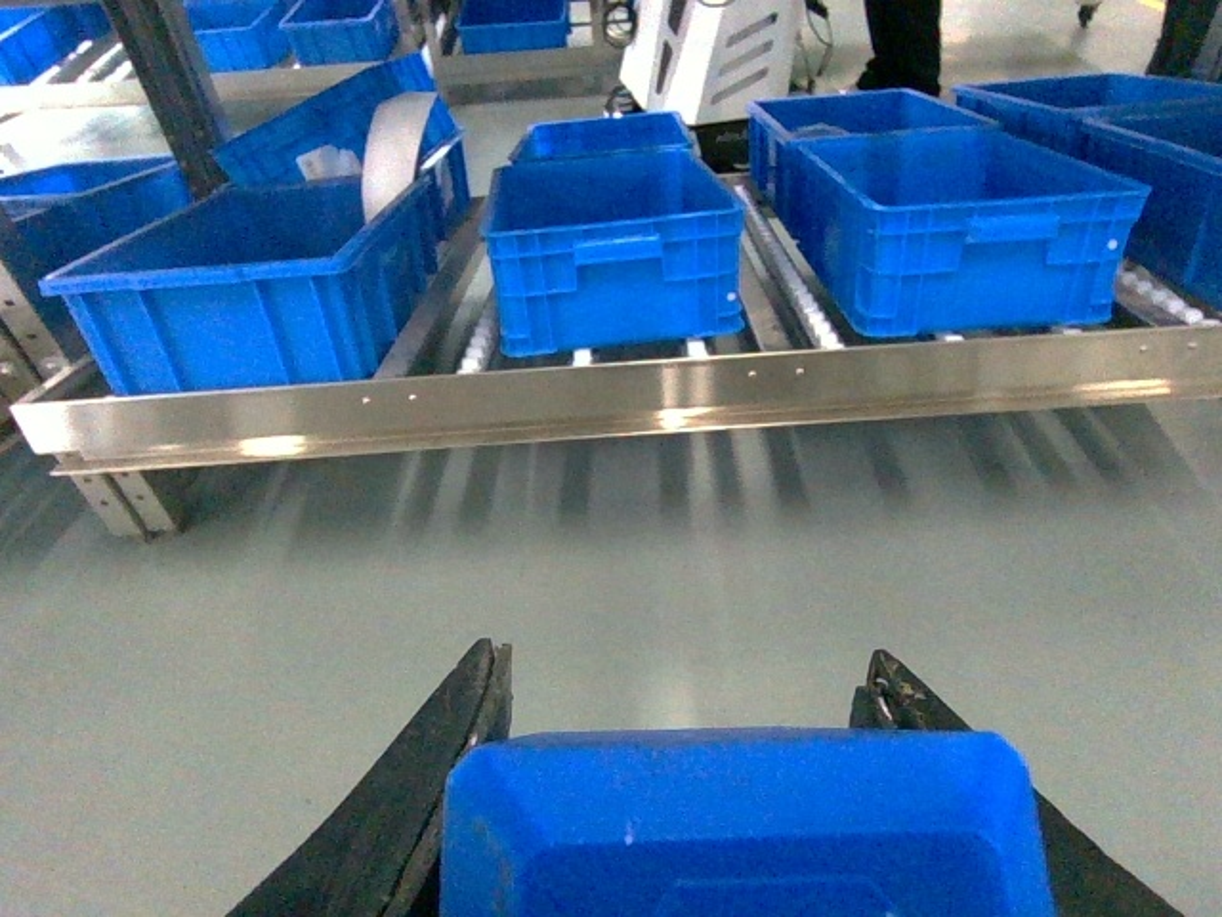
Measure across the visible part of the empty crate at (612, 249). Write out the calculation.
Actual span ~ 30.4 cm
Endpoints: (491, 263), (737, 235)
Apparent span = sqrt((737 - 491)**2 + (263 - 235)**2) = 248 px
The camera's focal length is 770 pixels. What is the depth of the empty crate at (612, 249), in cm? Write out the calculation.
Distance from the camera = focal length * actual span / apparent span = 770 * 30.4 / 248 = 94.4 cm
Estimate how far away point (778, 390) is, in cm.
94.8
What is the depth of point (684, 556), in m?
1.202
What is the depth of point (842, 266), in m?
1.039
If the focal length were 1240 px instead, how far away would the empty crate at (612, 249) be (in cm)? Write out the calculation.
Distance from the camera = focal length * actual span / apparent span = 1240 * 30.4 / 248 = 152.0 cm
